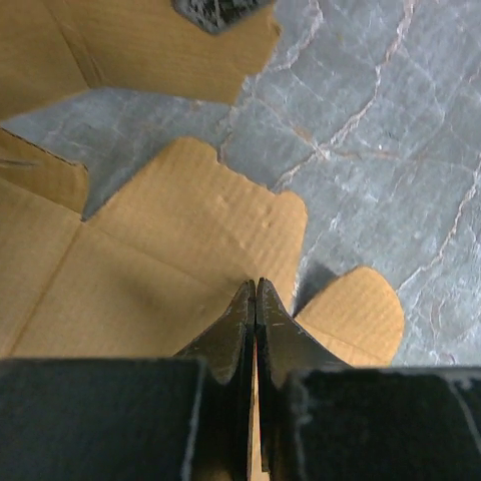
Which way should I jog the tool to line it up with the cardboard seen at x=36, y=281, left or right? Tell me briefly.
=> Going by the photo, left.
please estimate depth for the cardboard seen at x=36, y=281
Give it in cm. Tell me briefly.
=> The cardboard seen at x=36, y=281 sits about 14.0cm away.
